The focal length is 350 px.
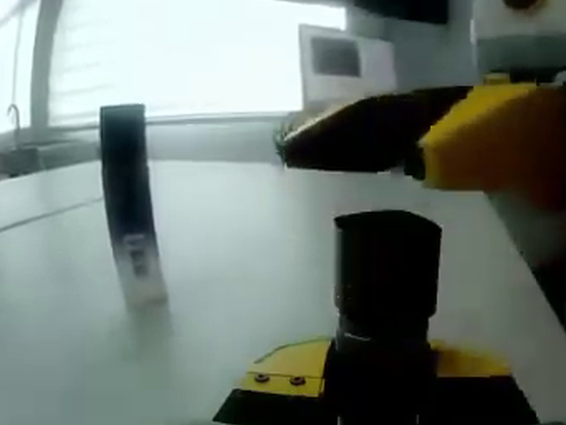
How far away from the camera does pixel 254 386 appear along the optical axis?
0.088 m

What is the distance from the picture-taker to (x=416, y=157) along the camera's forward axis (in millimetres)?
69

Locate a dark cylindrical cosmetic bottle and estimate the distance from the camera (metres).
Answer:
(384, 305), 0.087 metres

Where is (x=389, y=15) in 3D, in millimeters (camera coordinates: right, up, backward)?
(294, 592, -893)

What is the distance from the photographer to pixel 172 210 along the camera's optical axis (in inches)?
19.29

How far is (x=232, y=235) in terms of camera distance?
38.4 centimetres

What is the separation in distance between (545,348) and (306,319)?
140 mm

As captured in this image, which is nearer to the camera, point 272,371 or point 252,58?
point 272,371

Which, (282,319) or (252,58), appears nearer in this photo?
(282,319)

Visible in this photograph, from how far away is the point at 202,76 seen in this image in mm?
1366

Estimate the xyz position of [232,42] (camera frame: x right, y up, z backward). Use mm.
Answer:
(-231, 671, -1284)

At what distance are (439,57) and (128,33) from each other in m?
1.431

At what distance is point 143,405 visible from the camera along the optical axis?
0.139 metres

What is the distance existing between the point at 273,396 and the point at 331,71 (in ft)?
3.208

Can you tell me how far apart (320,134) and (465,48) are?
1.130 m

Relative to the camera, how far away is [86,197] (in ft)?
1.853

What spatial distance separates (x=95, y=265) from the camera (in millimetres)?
309

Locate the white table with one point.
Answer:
[4,338]

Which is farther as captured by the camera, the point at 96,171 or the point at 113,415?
the point at 96,171
